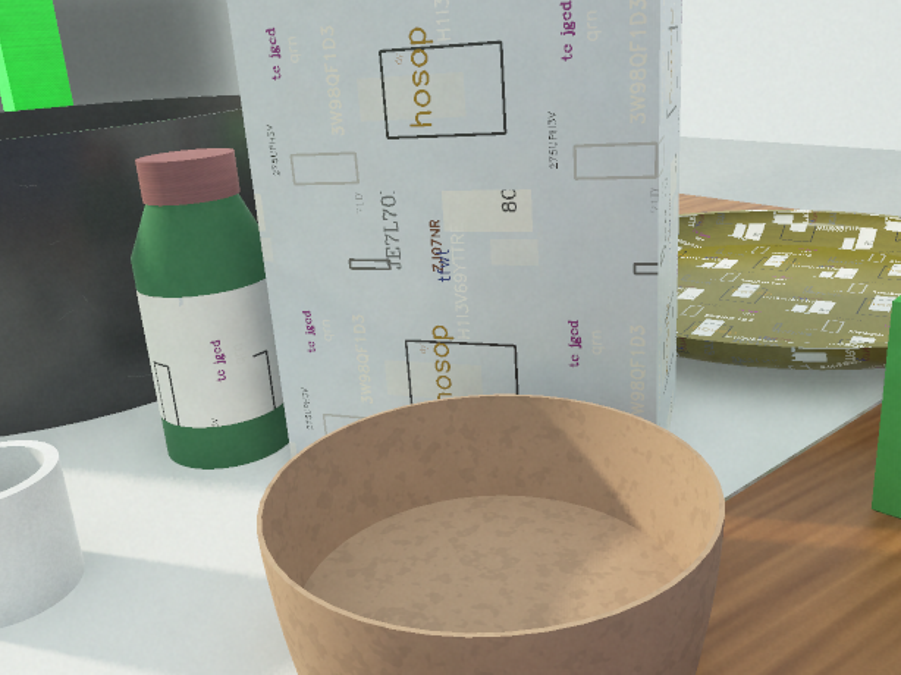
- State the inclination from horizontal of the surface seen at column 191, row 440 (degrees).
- 90 deg
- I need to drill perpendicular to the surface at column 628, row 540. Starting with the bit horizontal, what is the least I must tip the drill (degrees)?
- 90 deg
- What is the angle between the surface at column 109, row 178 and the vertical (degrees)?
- 1 deg
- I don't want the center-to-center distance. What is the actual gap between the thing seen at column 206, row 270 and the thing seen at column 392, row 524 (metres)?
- 0.066 m
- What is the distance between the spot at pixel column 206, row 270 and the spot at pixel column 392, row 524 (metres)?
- 0.095 m
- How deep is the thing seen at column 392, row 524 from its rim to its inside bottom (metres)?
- 0.028 m
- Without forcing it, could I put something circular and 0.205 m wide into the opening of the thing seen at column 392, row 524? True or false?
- false
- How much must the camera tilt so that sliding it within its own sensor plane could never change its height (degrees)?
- 71 deg
